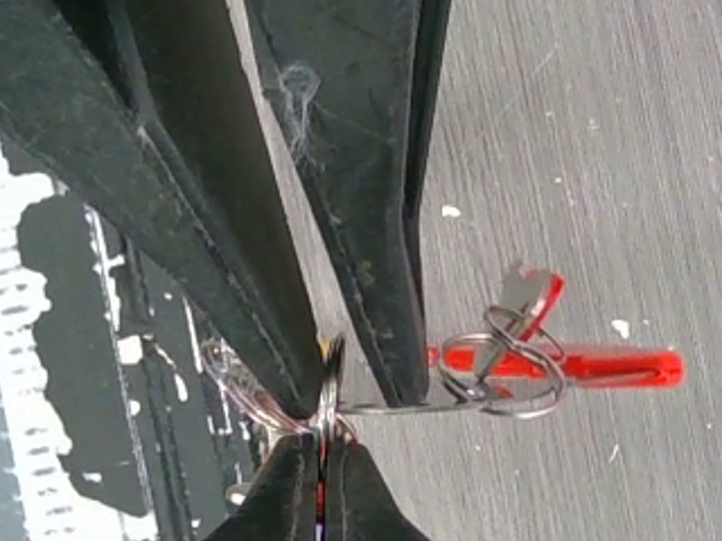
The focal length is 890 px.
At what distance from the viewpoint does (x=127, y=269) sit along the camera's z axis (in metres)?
0.468

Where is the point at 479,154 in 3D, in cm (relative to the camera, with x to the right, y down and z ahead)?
(6.1, -5.9, 46.6)

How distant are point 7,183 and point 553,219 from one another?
11.32 inches

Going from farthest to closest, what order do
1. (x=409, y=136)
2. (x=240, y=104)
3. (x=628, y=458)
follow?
(x=628, y=458)
(x=240, y=104)
(x=409, y=136)

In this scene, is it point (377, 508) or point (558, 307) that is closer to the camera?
point (377, 508)

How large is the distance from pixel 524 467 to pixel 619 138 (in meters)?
0.176

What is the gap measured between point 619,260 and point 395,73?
389 millimetres

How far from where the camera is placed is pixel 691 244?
0.461 meters

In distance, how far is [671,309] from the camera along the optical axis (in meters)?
0.459

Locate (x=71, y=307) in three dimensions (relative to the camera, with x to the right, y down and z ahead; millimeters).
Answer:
(-154, 20, 466)

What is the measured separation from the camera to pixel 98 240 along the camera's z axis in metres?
0.469

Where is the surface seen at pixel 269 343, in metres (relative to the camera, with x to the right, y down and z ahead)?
(-0.013, 0.010, 0.125)

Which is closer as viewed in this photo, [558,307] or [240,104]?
[240,104]

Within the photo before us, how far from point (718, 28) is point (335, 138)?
1.392ft

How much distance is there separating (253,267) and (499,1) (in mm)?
387

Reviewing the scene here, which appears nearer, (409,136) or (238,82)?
(409,136)

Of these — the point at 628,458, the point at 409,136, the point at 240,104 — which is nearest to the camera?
the point at 409,136

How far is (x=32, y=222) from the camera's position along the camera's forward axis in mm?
469

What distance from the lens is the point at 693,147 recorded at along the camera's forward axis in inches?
18.25

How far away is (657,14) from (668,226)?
0.108 m

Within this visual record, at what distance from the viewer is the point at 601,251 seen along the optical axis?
46.2 centimetres

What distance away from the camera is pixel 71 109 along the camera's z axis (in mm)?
94

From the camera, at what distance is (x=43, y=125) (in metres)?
0.095
